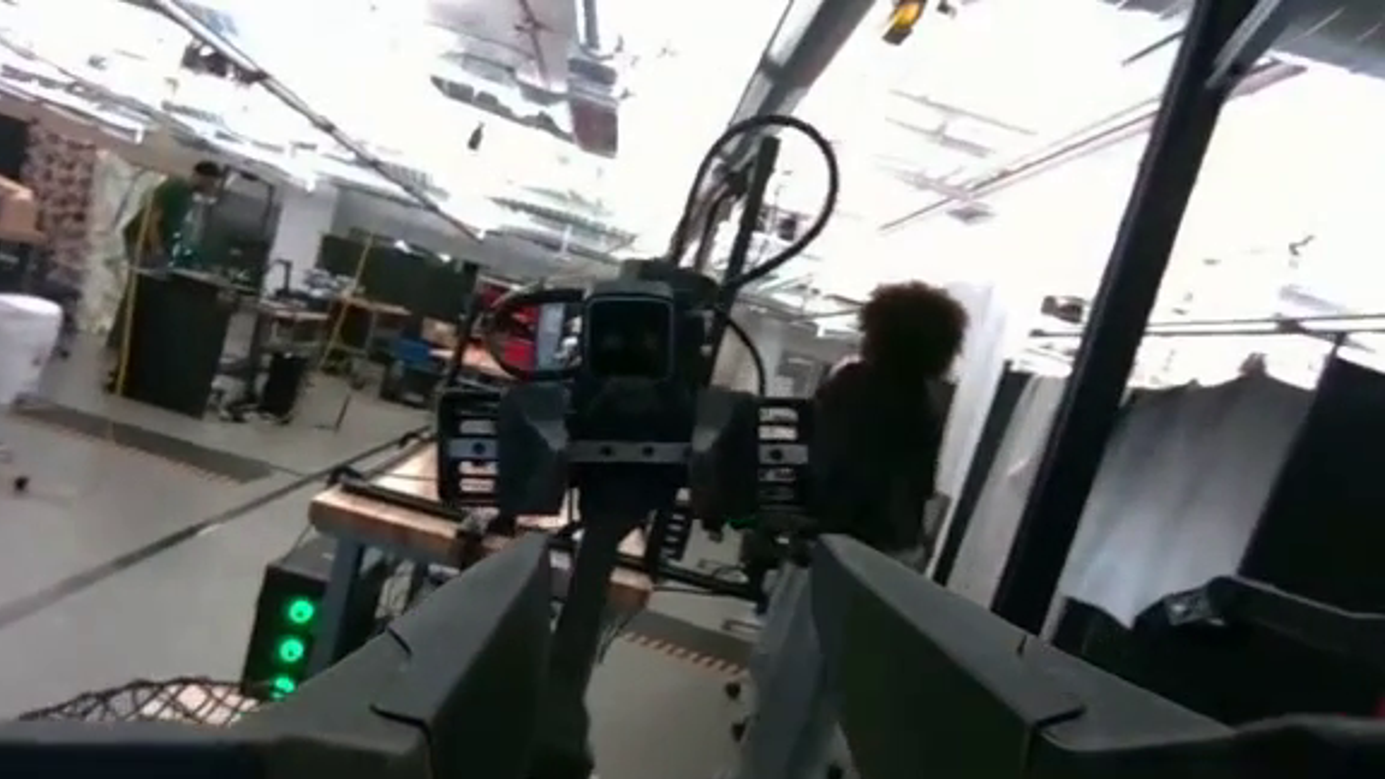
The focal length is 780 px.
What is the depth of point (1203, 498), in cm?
250.1
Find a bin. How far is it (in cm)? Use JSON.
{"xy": [15, 316], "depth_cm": 449.2}
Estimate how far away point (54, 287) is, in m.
5.069
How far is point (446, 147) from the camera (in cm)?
545.9
